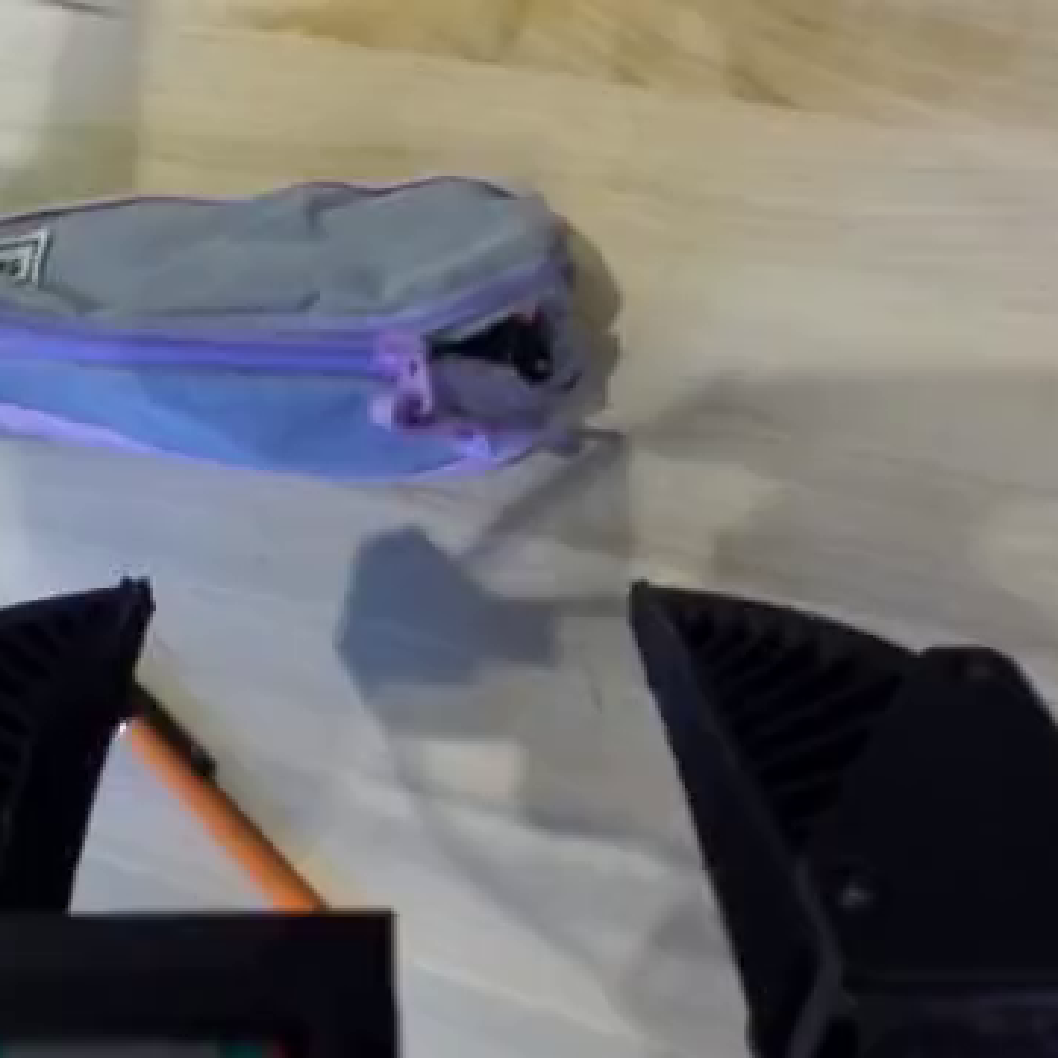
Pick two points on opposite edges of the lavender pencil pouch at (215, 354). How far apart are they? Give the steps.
True span ≈ 7.2 cm
Edges: (211, 201), (218, 460)
Apparent span = √((218 - 211)² + (460 - 201)²) = 259 px
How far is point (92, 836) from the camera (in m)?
0.373
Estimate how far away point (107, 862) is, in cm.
37.2
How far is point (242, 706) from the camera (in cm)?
35.8
